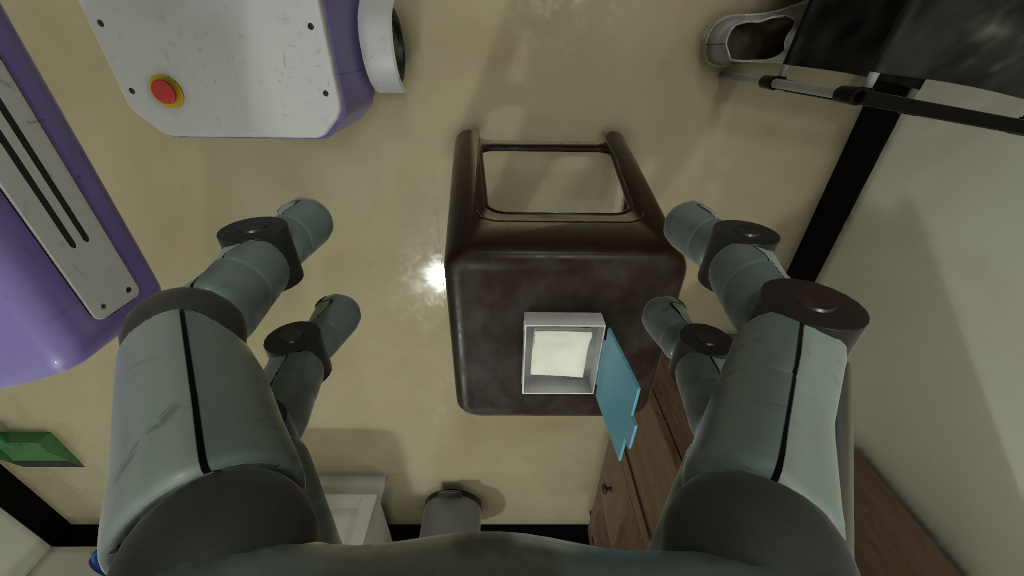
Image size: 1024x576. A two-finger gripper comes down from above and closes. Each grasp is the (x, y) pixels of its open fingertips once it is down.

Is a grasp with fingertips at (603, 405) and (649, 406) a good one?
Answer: Yes

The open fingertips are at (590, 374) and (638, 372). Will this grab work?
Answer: No

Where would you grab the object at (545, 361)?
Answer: [[600, 417], [647, 415]]

